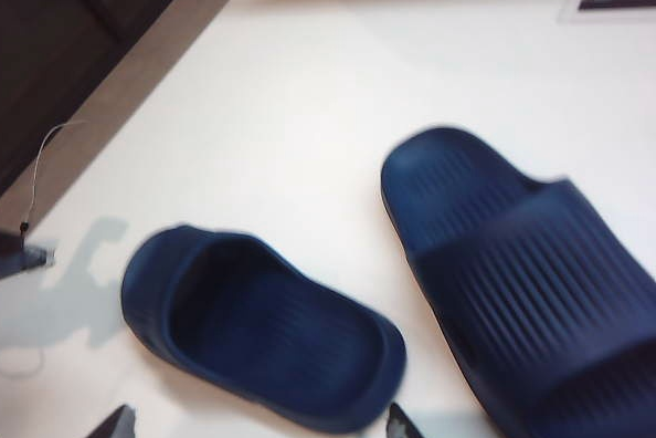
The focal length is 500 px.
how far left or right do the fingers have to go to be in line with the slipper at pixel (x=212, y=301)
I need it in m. Left: 0.074 meters
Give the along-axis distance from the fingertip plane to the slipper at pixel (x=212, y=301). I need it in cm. Roughly 24.8 centimeters
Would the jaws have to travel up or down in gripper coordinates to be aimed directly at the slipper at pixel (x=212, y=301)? Down
